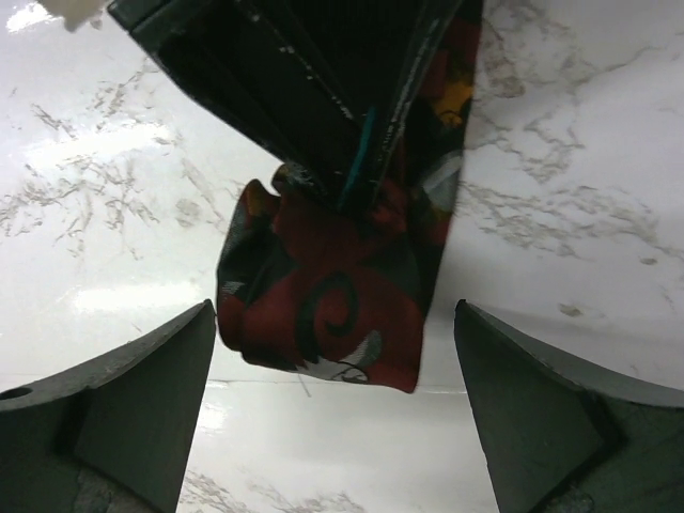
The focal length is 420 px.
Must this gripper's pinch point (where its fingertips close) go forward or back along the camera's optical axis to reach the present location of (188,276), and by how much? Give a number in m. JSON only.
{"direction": "forward", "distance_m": 0.041}

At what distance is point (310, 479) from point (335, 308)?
114mm

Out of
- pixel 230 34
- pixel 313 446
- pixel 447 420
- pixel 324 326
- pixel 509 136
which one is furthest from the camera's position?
pixel 313 446

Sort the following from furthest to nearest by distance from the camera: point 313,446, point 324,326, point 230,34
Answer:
point 313,446
point 324,326
point 230,34

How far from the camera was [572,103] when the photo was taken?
130 millimetres

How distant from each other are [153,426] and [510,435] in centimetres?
8.7

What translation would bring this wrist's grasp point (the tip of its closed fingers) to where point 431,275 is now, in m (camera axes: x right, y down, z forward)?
(0.035, -0.014, 0.005)

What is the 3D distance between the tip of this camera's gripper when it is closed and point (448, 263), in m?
0.045

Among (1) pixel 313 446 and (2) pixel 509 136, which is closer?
(2) pixel 509 136

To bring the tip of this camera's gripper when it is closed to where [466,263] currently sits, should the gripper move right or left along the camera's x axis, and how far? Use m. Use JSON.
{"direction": "right", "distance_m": 0.047}

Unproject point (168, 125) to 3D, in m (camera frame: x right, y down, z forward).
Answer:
(-0.073, -0.056, 0.178)

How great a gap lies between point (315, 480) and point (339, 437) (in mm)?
27

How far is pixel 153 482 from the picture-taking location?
0.100m

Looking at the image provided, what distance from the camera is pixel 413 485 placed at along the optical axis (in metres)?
0.174

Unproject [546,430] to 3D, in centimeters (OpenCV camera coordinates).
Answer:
(4.3, 3.6, 8.5)

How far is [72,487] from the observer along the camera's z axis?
0.230 feet

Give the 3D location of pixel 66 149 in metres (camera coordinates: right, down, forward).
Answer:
(-0.131, -0.052, 0.199)

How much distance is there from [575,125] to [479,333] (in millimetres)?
72

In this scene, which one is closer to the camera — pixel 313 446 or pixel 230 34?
pixel 230 34

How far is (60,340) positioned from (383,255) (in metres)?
0.200

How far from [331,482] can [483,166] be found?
0.149 meters

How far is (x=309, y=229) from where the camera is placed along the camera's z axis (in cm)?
12.8

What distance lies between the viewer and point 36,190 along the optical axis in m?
0.210

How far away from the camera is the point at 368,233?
0.129m

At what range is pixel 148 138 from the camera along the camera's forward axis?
0.183 metres

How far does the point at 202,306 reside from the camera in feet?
0.466

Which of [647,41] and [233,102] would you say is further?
[647,41]
